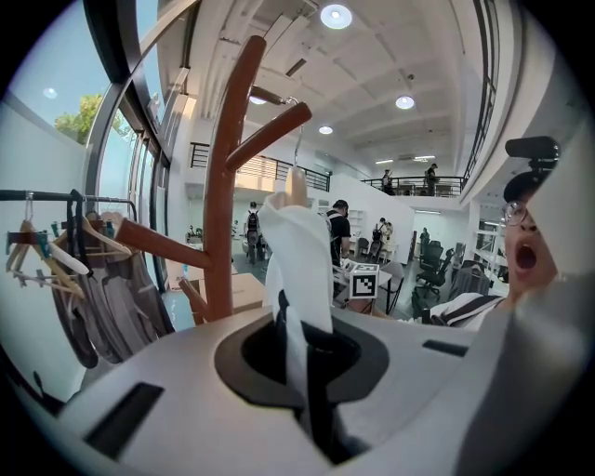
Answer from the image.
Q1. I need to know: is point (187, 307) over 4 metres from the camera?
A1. no

